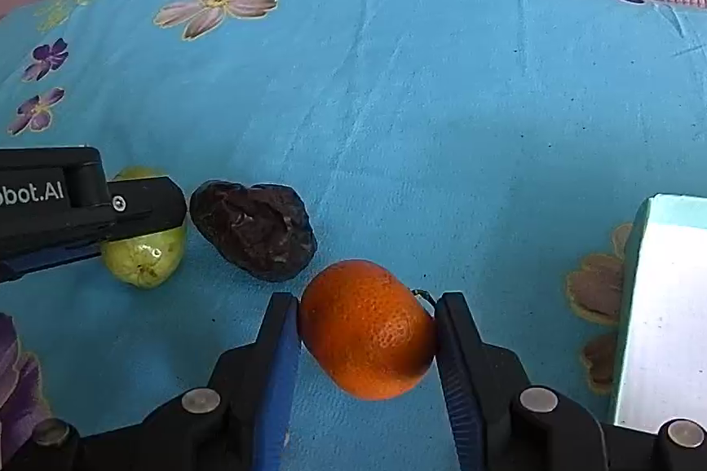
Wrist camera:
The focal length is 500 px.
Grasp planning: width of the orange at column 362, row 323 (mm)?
Roughly 35 mm
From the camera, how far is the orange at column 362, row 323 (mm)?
Roughly 109 mm
